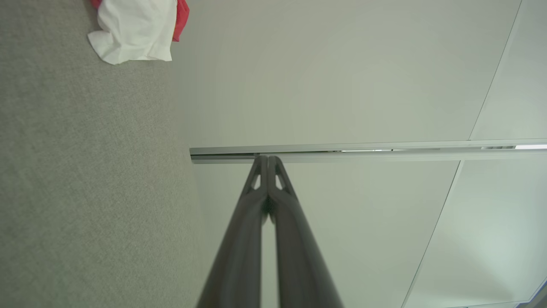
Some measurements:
Operator: The spot at 344,111 is how far from the camera (cm)? Round it. Just the number.
Robot: 69
Operator: The spot at 305,101 is how far from the camera (cm)? Round it. Just the number.
Robot: 68
Operator: The spot at 290,150 is how far from the camera (cm)? Round it. Just the number.
Robot: 75
Operator: The spot at 407,177 is how far from the camera (cm)? Round it. Just the number.
Robot: 79
